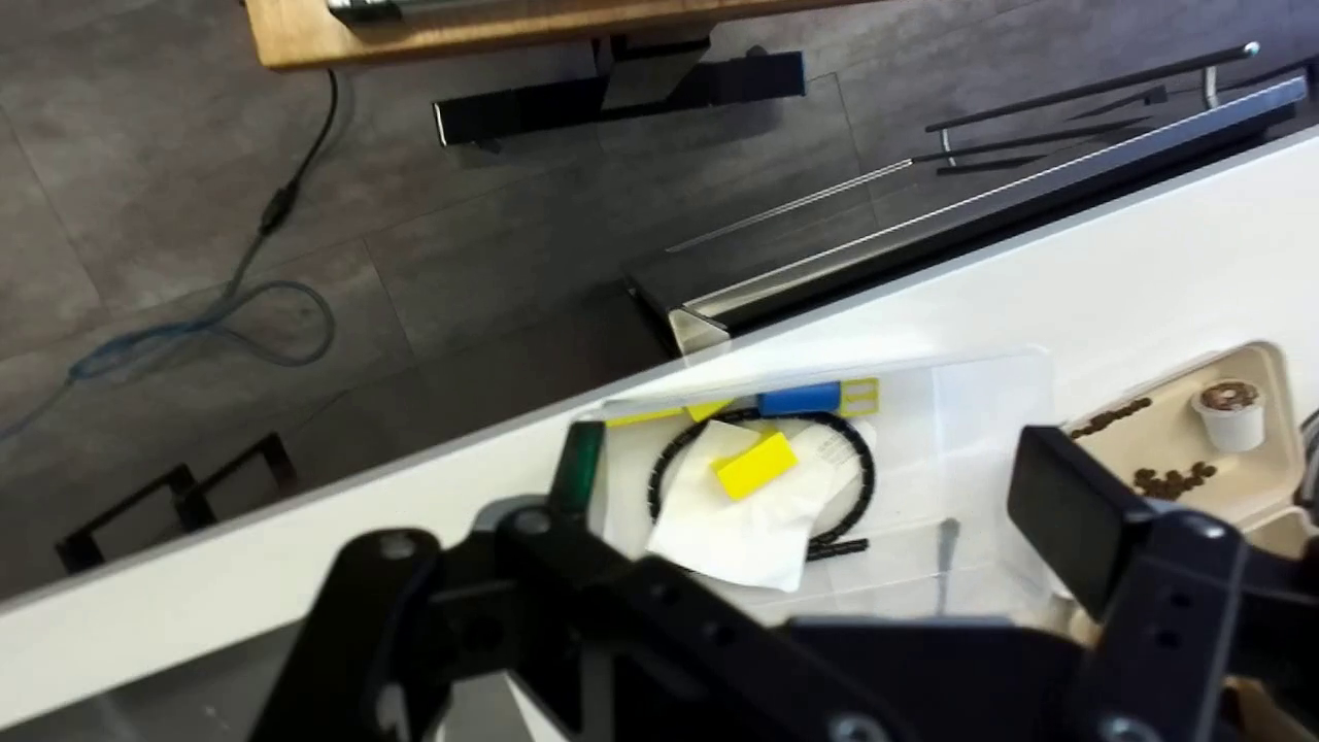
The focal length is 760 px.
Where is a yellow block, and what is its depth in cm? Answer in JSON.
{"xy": [758, 466], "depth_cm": 58.7}
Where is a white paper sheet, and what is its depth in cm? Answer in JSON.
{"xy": [736, 527], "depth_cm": 61.1}
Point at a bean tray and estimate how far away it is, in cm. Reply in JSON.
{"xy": [1153, 441], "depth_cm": 66.2}
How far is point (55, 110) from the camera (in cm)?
129.0
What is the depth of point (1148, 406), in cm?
65.3
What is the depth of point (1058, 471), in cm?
14.0
